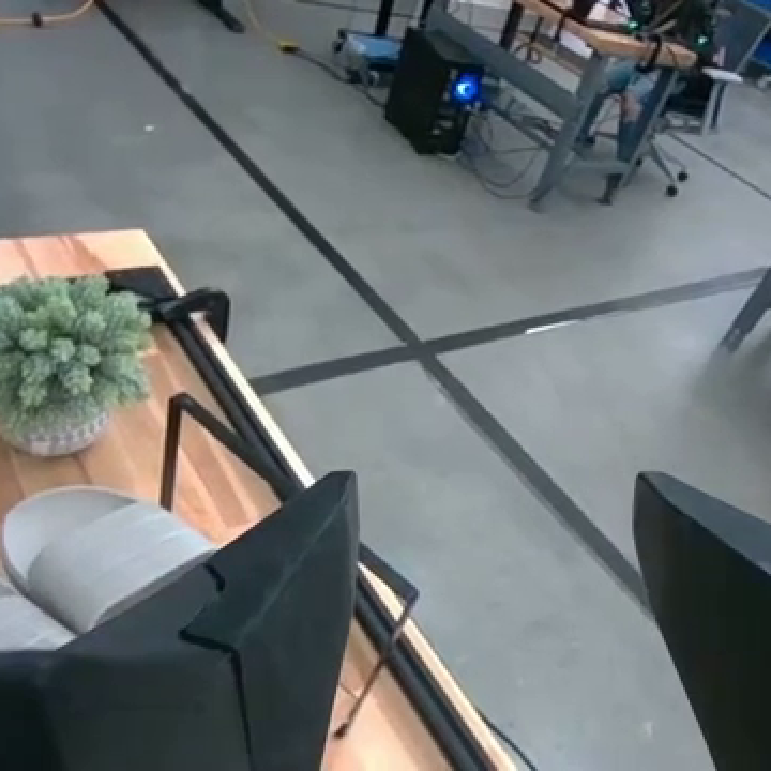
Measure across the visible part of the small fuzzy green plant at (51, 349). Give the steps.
Actual size: about 11.8 cm
Edge pixels: (49, 278), (54, 428)
Size in pixels = sqrt((54 - 49)^2 + (428 - 278)^2) = 150 px
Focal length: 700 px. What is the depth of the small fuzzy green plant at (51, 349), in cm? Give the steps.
Distance from the camera = focal length * actual size / size in pixels = 700 * 11.8 / 150 = 55.1 cm
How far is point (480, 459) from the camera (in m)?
2.065
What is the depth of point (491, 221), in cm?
332.2
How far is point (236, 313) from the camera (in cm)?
225.4
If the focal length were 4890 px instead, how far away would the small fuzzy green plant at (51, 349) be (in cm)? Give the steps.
Distance from the camera = focal length * actual size / size in pixels = 4890 * 11.8 / 150 = 384.7 cm
